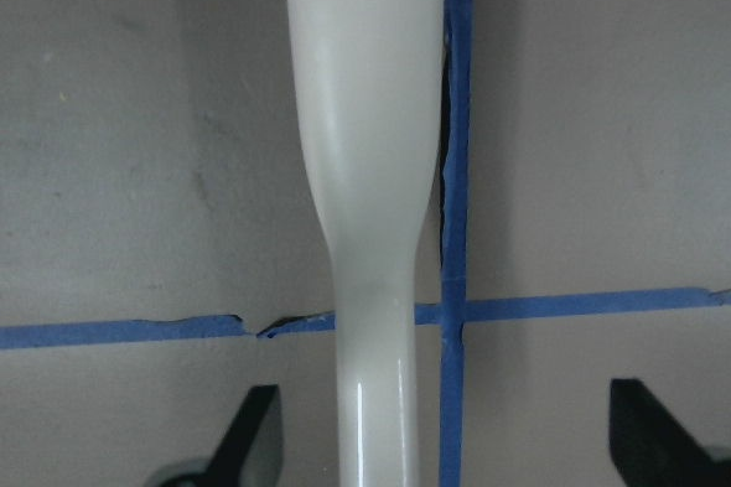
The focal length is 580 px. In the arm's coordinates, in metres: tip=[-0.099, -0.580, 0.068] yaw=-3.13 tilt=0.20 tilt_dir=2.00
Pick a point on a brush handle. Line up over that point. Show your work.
Brush handle: pixel (366, 140)
Going straight down, the gripper lands at: (415, 288)
Gap right in the image ≈ -0.018 m
Gap up in the image ≈ 0.071 m
Image right, in the arm's axes = (cos(yaw), sin(yaw)) = (cos(-3.13), sin(-3.13)) = (-1.000, -0.012)
Image up, in the arm's axes = (-sin(yaw), cos(yaw)) = (0.012, -1.000)
Move = gap right * image right + gap up * image up = -0.018 * (-1.000, -0.012) + 0.071 * (0.012, -1.000) = (0.019, -0.071) m
Goal = tip + move = (-0.099, -0.580) + (0.019, -0.071) = (-0.080, -0.651) m
Distance to move = sqrt(0.019^2 + (-0.071)^2) = 0.073 m
Lined up already (within 0.02 m)? 0.073 >= 0.02, so no
